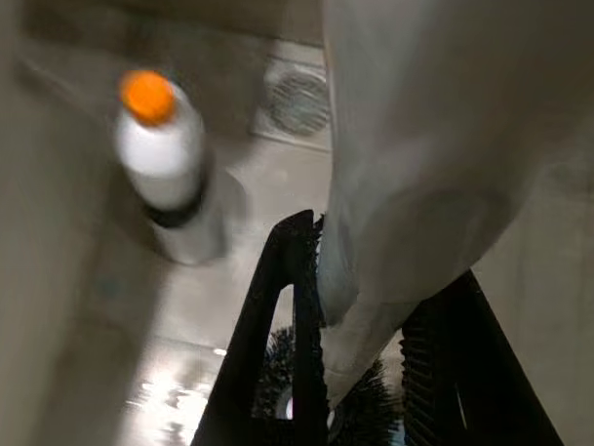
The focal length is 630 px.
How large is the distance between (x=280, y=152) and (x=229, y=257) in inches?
5.25

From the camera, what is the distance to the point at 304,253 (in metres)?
0.107

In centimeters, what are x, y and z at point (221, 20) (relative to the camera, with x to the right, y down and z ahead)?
(-8.7, -23.2, 73.7)

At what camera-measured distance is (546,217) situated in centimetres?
68.1

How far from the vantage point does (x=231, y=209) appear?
2.255ft

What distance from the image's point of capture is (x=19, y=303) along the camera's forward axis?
515 mm

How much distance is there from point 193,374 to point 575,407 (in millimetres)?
386

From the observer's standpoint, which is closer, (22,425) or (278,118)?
(22,425)

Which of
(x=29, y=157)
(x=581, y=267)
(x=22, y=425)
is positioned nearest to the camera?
(x=29, y=157)

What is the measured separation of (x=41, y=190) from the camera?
520 millimetres

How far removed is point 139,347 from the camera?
632mm

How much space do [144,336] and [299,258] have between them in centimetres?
56.3

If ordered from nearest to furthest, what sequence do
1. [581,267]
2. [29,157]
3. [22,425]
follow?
[29,157] < [22,425] < [581,267]

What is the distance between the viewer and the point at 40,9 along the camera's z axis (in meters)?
0.753

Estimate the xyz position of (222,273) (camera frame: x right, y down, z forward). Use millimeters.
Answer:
(-79, 54, 664)

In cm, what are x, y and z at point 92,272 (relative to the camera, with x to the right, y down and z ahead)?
(-21.4, 5.2, 65.3)

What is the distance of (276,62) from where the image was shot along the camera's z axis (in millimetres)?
749

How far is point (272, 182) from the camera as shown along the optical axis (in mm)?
701

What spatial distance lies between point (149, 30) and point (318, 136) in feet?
0.772

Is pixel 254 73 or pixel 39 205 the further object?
pixel 254 73

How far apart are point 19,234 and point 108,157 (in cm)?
21.2

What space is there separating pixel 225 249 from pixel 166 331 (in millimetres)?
106
